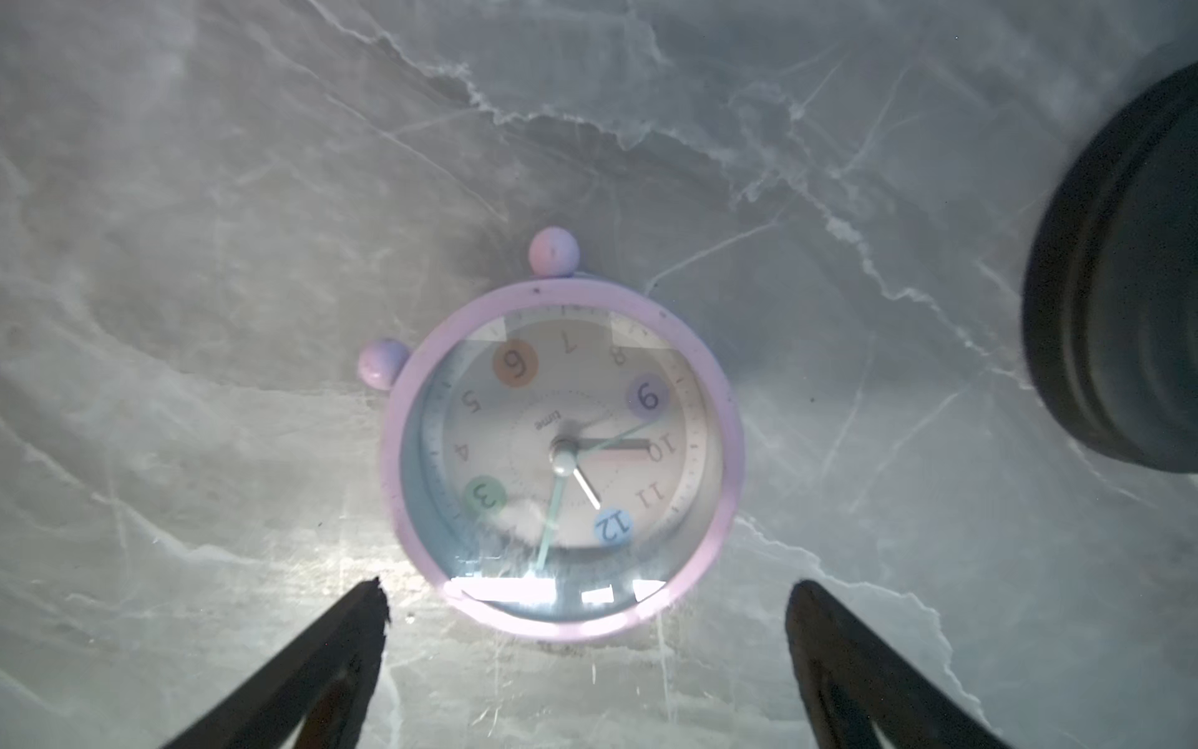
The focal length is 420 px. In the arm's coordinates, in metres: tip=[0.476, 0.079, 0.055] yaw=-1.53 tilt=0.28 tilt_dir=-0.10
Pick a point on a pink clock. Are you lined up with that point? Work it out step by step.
Pink clock: at (563, 456)
Spot straight below the gripper: (587, 559)
Offset right in the picture ~ -0.006 m
Offset up in the picture ~ 0.027 m
Picture right, in the arm's axes = (cos(yaw), sin(yaw)) = (cos(-1.53), sin(-1.53)) = (0.041, -0.999)
Picture up, in the arm's axes = (-sin(yaw), cos(yaw)) = (0.999, 0.041)
Move = offset right * picture right + offset up * picture up = -0.006 * (0.041, -0.999) + 0.027 * (0.999, 0.041) = (0.027, 0.007) m
Target = tip + move = (0.476, 0.079) + (0.027, 0.007) = (0.503, 0.086) m
Length of the move = sqrt(0.027**2 + 0.007**2) = 0.028 m
Lined up (within 0.02 m)? 0.028 >= 0.02, so no
